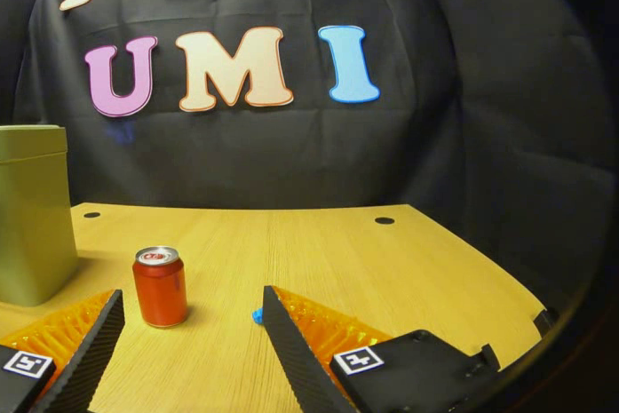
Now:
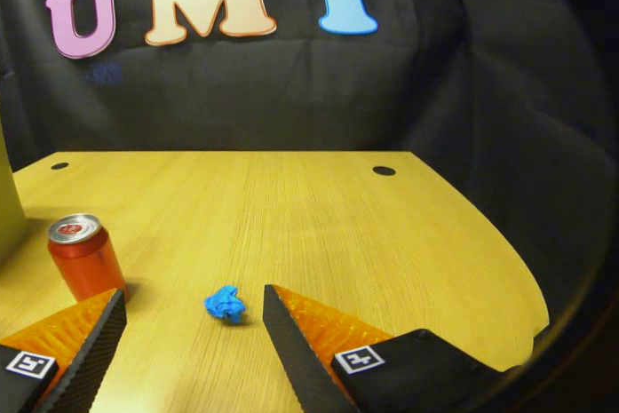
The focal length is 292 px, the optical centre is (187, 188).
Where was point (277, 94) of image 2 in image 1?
[292, 158]
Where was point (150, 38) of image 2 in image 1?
[183, 105]
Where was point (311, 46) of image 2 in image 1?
[322, 115]
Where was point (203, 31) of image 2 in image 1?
[230, 101]
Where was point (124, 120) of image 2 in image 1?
[154, 177]
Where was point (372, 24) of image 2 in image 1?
[375, 92]
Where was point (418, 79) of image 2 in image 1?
[415, 138]
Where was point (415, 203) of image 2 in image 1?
[411, 245]
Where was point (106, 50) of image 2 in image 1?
[141, 111]
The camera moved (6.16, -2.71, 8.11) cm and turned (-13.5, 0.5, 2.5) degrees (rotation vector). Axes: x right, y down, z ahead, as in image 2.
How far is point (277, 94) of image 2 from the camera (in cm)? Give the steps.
Match in image 1: (292, 158)
Lens distortion: too large to triangulate
Estimated depth: about 67.1 cm
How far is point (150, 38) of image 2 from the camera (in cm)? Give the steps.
Match in image 1: (183, 105)
Lens distortion: too large to triangulate
Estimated depth: about 69.5 cm
